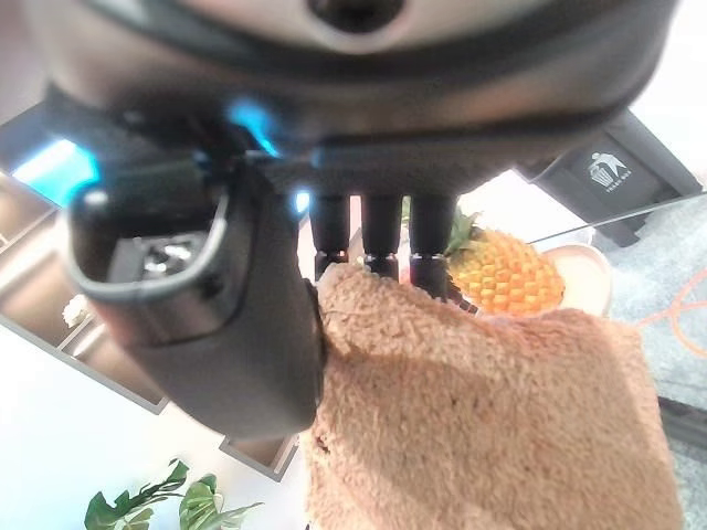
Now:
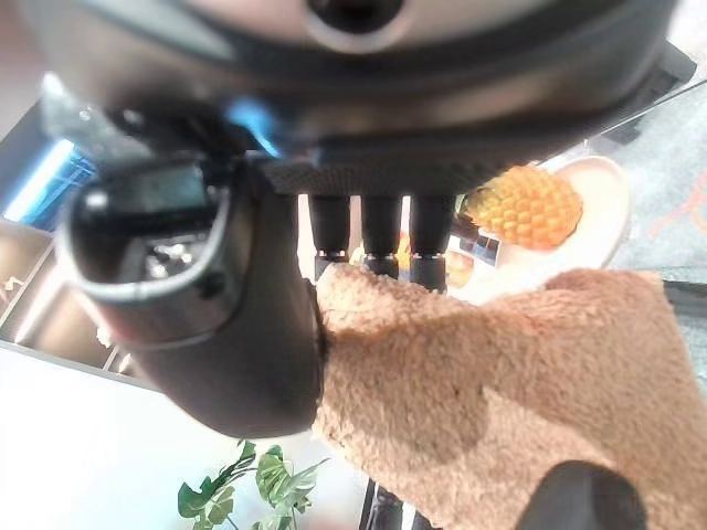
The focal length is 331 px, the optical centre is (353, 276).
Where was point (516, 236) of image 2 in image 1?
[492, 306]
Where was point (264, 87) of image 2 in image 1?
on the gripper
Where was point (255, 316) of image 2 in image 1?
on the gripper
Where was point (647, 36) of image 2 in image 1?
on the gripper
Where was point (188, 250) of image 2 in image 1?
moved
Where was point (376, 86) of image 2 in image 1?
on the gripper
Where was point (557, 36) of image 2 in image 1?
on the gripper
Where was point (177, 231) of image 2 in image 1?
on the gripper
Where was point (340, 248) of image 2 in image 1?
on the gripper
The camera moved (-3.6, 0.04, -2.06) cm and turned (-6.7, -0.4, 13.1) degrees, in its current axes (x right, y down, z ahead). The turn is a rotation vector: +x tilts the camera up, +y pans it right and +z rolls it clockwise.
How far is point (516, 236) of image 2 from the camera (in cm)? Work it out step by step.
Same point in image 1: (492, 306)
Lens distortion: small
Corrected for the turn = (492, 306) rotated by (6.7, 0.4, -13.1) degrees = (494, 235)
Parallax in x = 494 - 516 = -22 px
Pixels from centre = 494 - 353 = 141 px
Depth = (focal length * move right - pixels from centre * move ahead) / parallax = (331 * (-3.6) - 141 * (-2.06)) / (-22) = (-1191.6 - (-290.46)) / (-22) = -901.14 / (-22) = 41.0 cm
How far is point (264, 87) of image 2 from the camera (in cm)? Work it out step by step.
Same point in image 1: it moves with the camera, so can't triangulate
Estimated depth: about 4.7 cm
